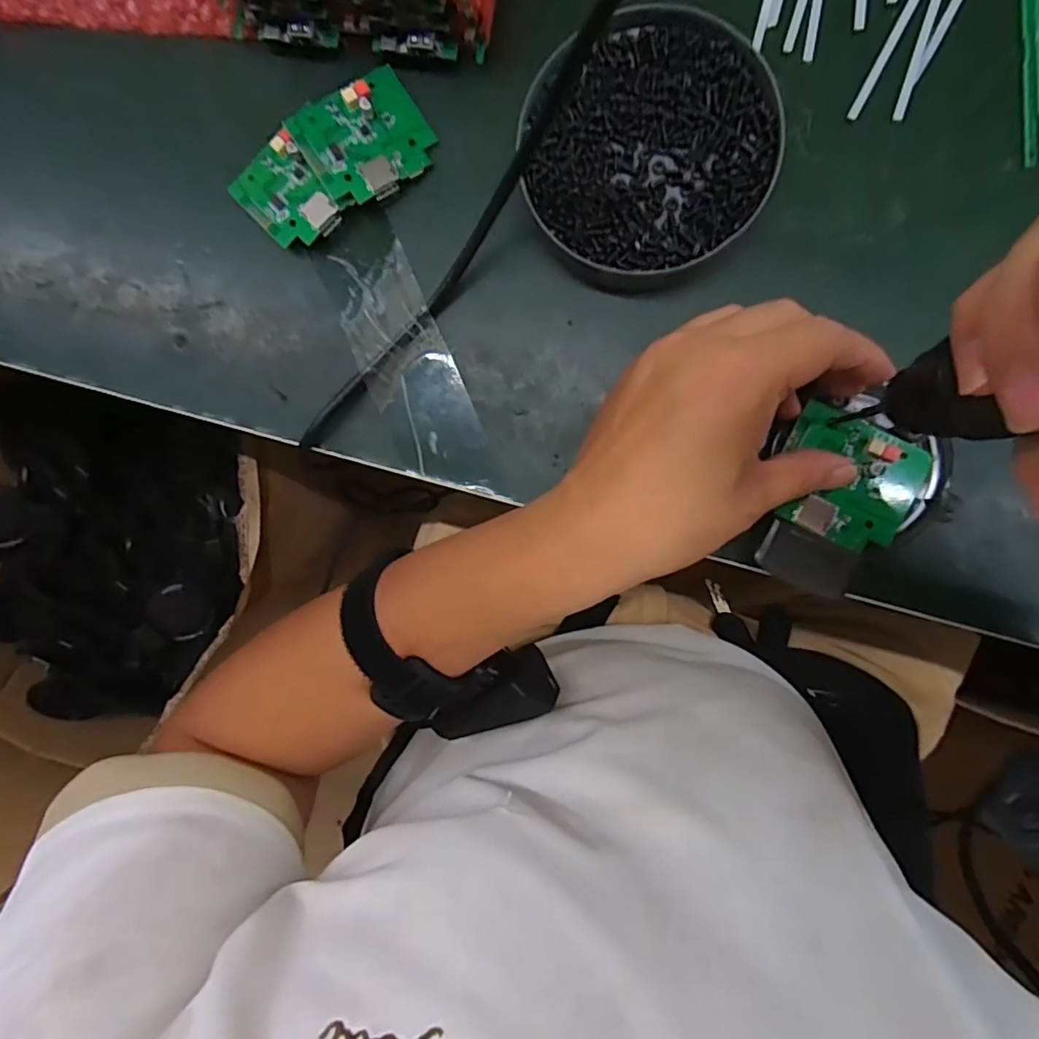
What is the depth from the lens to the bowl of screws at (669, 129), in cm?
26.6
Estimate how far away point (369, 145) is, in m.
0.276
